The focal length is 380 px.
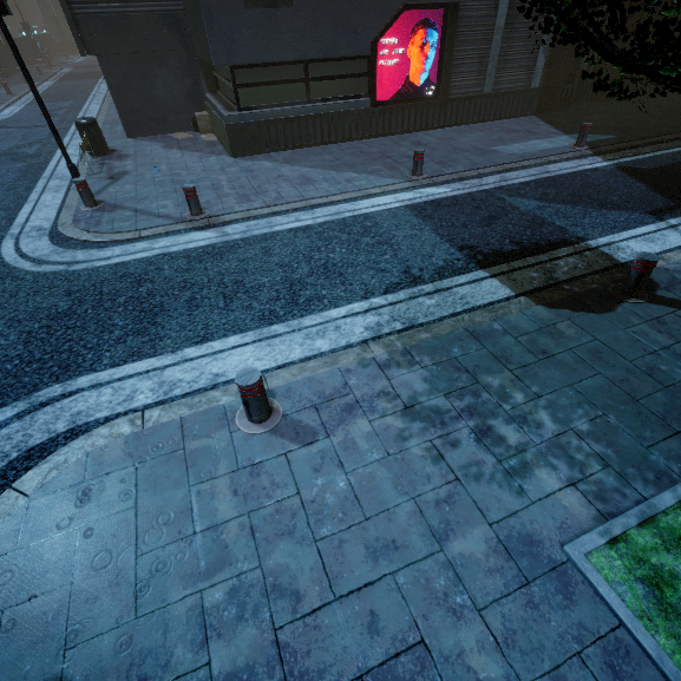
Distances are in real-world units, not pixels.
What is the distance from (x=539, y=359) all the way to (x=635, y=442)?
1.17m

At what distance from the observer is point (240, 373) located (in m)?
3.38

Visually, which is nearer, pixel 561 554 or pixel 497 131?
pixel 561 554

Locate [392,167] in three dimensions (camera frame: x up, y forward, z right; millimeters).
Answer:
(4289, 9527, 1297)

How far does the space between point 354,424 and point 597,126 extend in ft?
44.6

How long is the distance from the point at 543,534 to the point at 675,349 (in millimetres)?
2969

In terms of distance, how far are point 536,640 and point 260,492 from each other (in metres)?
2.14

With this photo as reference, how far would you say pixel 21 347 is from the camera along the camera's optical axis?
15.6ft

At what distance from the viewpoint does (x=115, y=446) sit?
3.50 meters

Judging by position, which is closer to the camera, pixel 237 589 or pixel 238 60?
pixel 237 589

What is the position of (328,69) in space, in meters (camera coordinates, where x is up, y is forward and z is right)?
(7.39, 10.62, -0.31)

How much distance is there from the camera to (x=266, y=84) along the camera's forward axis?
10.2 meters

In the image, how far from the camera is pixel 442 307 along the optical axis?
5.05 meters

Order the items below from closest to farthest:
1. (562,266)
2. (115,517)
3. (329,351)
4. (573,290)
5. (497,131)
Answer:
(115,517) < (329,351) < (573,290) < (562,266) < (497,131)

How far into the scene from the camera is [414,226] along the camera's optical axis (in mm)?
6991

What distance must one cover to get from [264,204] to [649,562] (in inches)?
309

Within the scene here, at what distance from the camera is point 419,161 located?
865cm

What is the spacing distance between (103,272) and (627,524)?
7.25 m

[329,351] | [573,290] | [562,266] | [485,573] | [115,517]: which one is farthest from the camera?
[562,266]

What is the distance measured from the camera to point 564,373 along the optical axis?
3.94 meters

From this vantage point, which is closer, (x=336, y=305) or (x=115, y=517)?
(x=115, y=517)

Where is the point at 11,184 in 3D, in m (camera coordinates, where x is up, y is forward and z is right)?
(3.86, 9.75, -8.21)

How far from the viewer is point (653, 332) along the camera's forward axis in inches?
173
